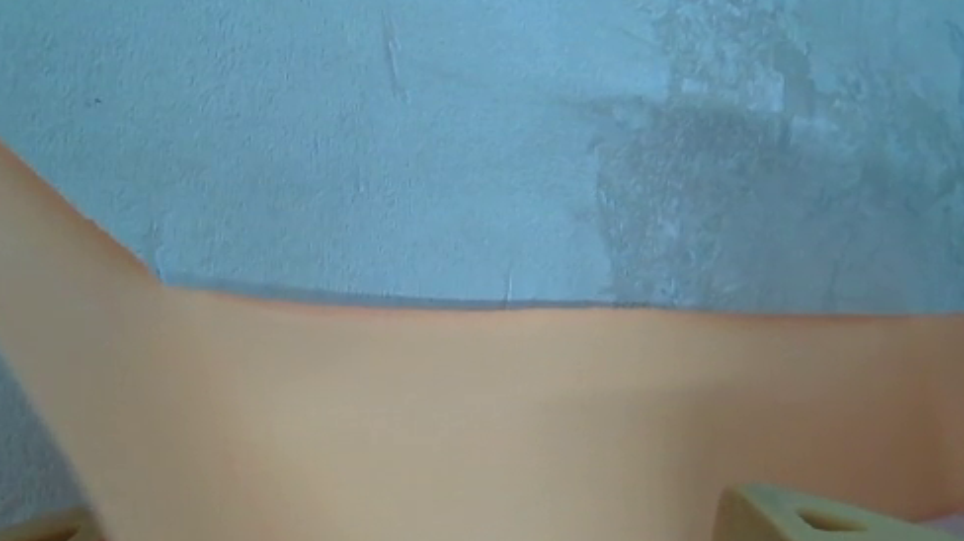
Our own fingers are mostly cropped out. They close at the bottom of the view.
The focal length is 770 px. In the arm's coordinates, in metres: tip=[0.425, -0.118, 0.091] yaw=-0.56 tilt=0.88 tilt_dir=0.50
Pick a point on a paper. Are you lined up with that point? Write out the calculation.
Paper: at (413, 514)
Going straight down, the gripper lands at: (252, 499)
Offset right in the picture ≈ 0.038 m
Offset up in the picture ≈ -0.004 m
Picture right, in the arm's axes = (cos(yaw), sin(yaw)) = (cos(-0.56), sin(-0.56)) = (0.847, -0.531)
Picture up, in the arm's axes = (-sin(yaw), cos(yaw)) = (0.531, 0.847)
Move = offset right × picture right + offset up × picture up = 0.038 × (0.847, -0.531) + (-0.004) × (0.531, 0.847) = (0.030, -0.024) m
Goal = tip + move = (0.425, -0.118) + (0.030, -0.024) = (0.455, -0.142) m
Distance to move = √(0.030² + (-0.024)²) = 0.038 m
Lined up (within 0.02 m)? 0.038 ≥ 0.02, so no
